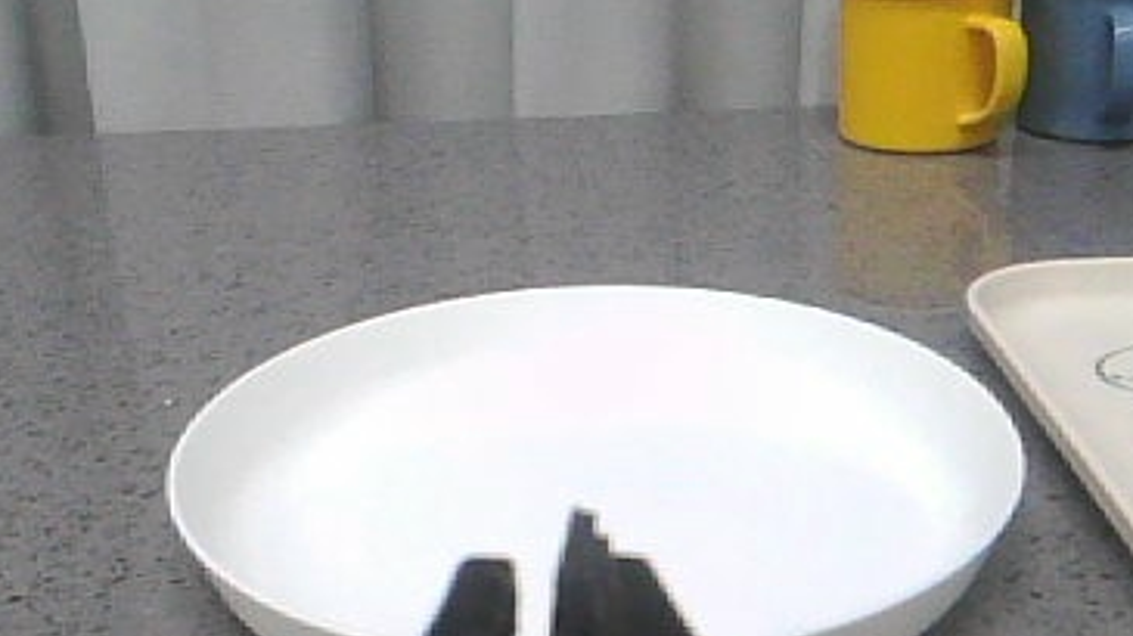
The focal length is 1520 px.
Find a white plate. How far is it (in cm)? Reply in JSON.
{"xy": [591, 463], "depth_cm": 36.9}
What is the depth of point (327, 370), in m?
0.394
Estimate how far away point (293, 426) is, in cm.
37.5
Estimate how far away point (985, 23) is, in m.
0.599
